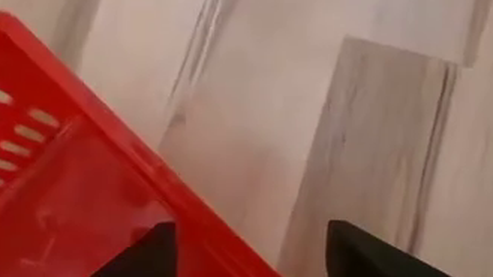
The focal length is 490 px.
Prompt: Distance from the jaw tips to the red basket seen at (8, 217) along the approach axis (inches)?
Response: Approx. 2.5 inches.

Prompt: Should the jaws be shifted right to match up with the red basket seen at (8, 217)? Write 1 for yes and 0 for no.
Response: 0

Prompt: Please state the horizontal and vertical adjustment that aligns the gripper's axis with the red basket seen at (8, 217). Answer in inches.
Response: Left by 3.4 inches, down by 1.1 inches.

